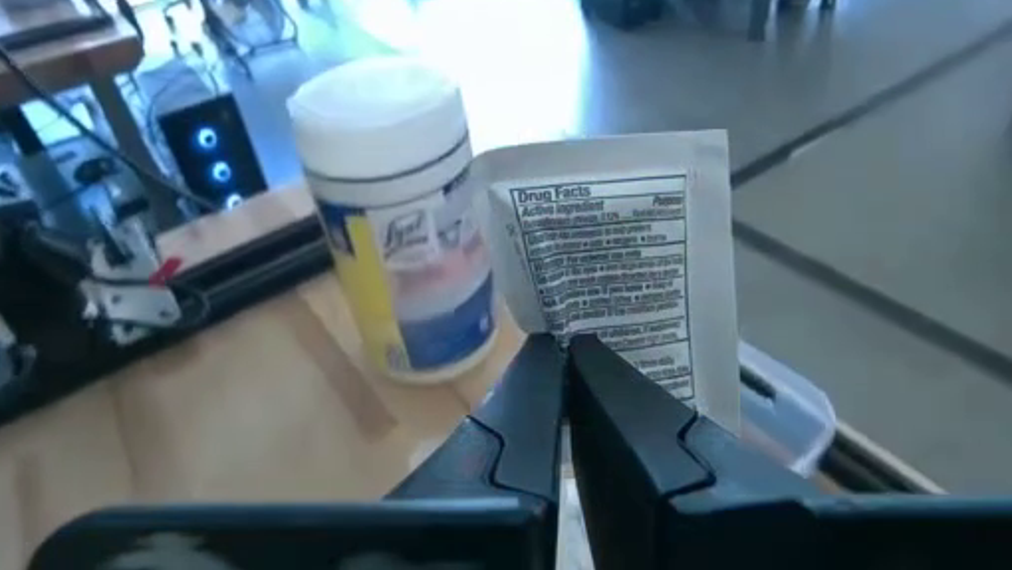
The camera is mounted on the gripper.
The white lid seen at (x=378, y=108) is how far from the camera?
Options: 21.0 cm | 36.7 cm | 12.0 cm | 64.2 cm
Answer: 36.7 cm
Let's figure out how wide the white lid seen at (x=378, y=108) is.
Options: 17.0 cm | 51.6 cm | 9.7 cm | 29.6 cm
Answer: 9.7 cm
